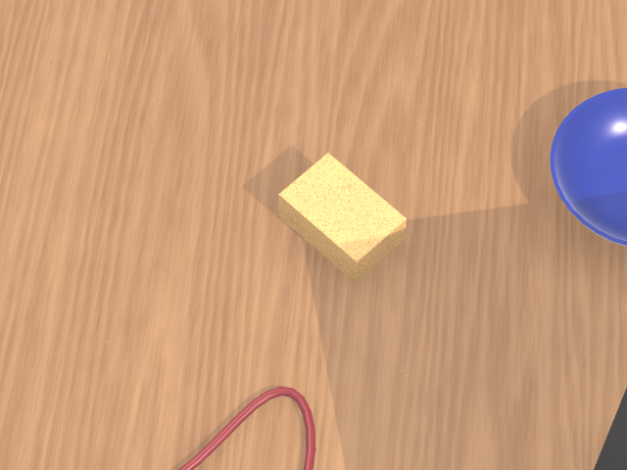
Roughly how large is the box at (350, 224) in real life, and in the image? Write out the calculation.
Physical size: about 7.8 cm
Edges: (297, 178), (386, 255)
Size in pixels = sqrt((386 - 297)^2 + (255 - 178)^2) = 118 px
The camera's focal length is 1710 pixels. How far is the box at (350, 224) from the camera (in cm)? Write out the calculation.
Depth = focal length * physical size / size in pixels = 1710 * 7.8 / 118 = 113.0 cm
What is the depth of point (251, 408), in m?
1.080
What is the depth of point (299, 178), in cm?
113.7
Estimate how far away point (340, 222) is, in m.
1.120
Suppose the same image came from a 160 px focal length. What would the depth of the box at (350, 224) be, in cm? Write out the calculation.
Depth = focal length * physical size / size in pixels = 160 * 7.8 / 118 = 10.6 cm
